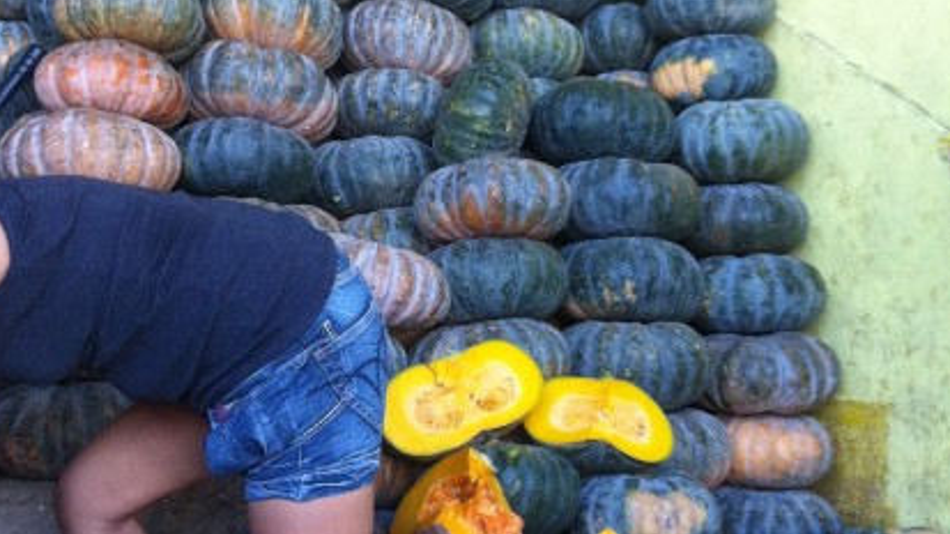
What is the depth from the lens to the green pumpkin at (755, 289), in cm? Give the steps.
Edges: (703, 296), (827, 296)
Real size parallel to the image plane: about 37.2 cm
Size in pixels = 827 - 703 = 124 px
Focal length: about 1630 px
Depth = focal length * real size / size in pixels = 1630 * 37.2 / 124 = 489.0 cm
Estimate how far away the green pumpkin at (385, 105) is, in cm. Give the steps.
Edges: (337, 104), (440, 104)
Real size parallel to the image plane: about 32.2 cm
Size in pixels = 440 - 337 = 103 px
Depth = focal length * real size / size in pixels = 1630 * 32.2 / 103 = 509.6 cm
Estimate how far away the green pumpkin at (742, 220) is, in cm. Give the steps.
Edges: (693, 231), (808, 228)
Real size parallel to the image plane: about 35.4 cm
Size in pixels = sqrt((808 - 693)^2 + (231 - 228)^2) = 115 px
Depth = focal length * real size / size in pixels = 1630 * 35.4 / 115 = 501.8 cm
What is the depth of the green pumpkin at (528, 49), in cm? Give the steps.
Edges: (472, 32), (584, 53)
Real size parallel to the image plane: about 38.2 cm
Size in pixels = sqrt((584 - 472)^2 + (53 - 32)^2) = 114 px
Depth = focal length * real size / size in pixels = 1630 * 38.2 / 114 = 546.2 cm
